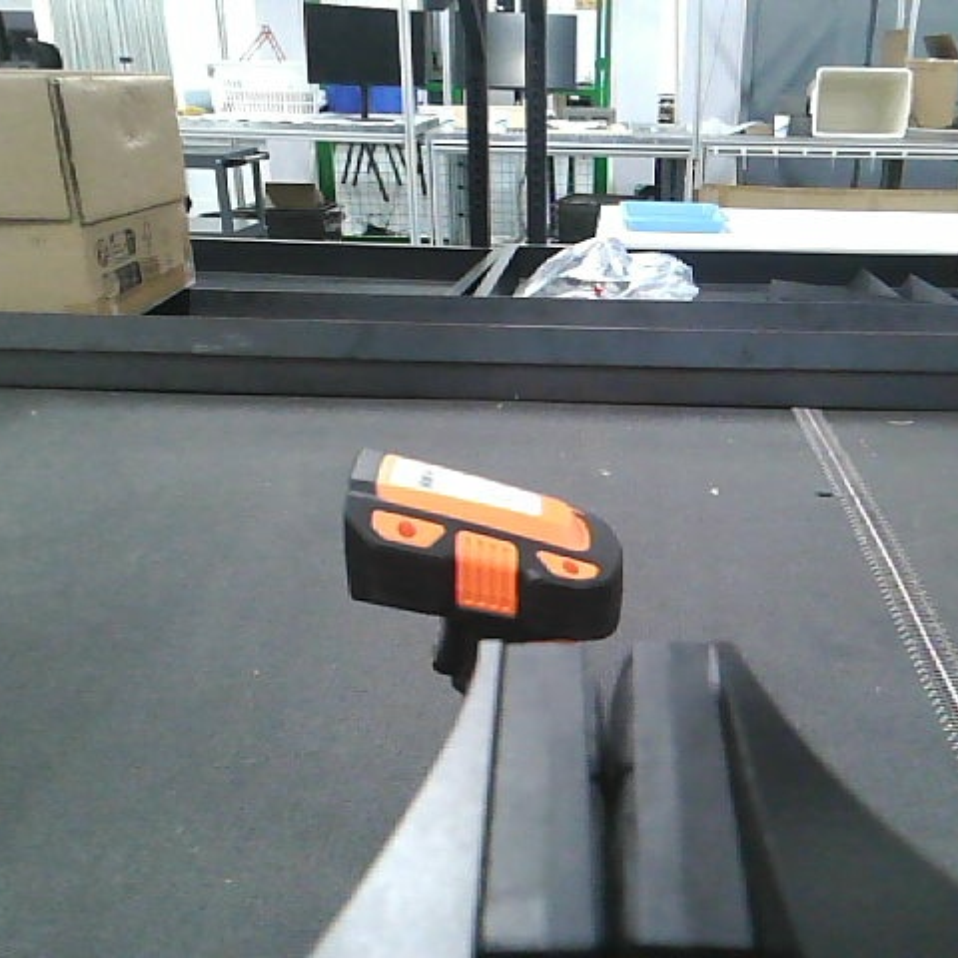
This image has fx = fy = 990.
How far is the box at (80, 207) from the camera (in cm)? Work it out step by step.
Physical size ≈ 22.4 cm
Edges: (80, 74), (80, 310)
Size in the image = 310 - 74 = 236 px
Distance = focal length * physical size / size in the image = 990 * 22.4 / 236 = 94.0 cm
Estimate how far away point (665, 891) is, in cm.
7.7
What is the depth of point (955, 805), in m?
0.463
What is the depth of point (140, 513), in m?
0.735
